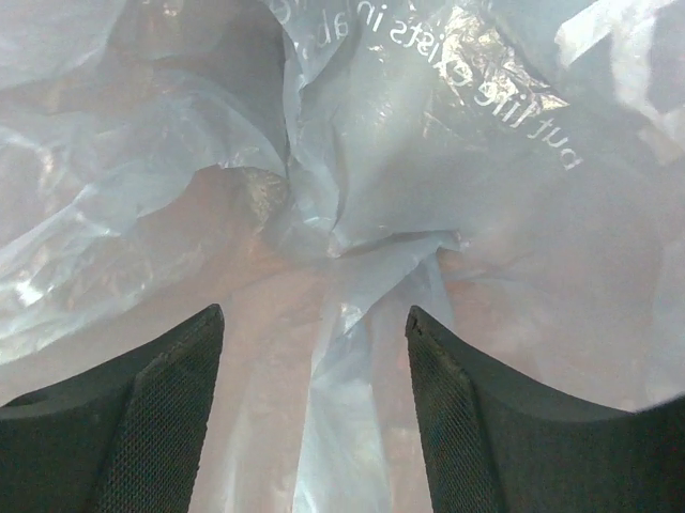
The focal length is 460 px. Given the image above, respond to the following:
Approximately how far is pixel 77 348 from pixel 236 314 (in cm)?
10.2

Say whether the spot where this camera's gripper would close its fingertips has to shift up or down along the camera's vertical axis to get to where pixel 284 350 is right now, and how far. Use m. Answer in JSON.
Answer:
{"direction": "down", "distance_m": 0.027}

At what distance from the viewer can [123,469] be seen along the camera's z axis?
0.249 ft

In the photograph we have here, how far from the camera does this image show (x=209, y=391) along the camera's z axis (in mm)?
127

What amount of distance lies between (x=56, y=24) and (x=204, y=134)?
9.3 centimetres

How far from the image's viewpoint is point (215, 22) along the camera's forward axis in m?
0.16

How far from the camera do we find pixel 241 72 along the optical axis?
18.6 centimetres

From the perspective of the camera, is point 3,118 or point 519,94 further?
point 519,94

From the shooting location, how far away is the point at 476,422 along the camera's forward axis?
0.248 feet

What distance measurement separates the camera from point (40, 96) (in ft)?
0.34

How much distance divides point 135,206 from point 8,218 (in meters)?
0.04

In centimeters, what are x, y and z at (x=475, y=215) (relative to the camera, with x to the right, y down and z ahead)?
(6.5, -2.0, 22.5)

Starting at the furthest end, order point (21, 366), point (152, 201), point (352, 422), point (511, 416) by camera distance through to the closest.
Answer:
point (352, 422) → point (152, 201) → point (21, 366) → point (511, 416)

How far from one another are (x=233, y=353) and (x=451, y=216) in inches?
5.07

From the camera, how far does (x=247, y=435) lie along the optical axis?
18.8 centimetres

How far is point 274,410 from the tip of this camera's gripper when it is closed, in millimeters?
68

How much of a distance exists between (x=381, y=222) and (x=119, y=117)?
0.490ft

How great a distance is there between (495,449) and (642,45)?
0.306 feet

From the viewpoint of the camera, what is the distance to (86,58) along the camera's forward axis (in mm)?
111

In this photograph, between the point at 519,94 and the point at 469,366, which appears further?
the point at 519,94

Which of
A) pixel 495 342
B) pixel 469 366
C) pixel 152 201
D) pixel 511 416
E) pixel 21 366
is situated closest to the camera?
pixel 511 416

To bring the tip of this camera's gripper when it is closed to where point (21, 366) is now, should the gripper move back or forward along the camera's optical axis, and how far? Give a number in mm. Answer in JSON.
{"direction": "back", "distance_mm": 26}

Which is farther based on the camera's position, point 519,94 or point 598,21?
point 519,94

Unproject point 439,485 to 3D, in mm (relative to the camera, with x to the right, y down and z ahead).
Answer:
(21, 51, 102)

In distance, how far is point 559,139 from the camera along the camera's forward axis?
173 millimetres

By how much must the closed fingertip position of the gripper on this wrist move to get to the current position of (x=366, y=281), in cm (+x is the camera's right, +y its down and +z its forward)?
(2.1, -0.6, 8.2)

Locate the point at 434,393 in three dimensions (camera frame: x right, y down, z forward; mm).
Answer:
(21, 31, 105)
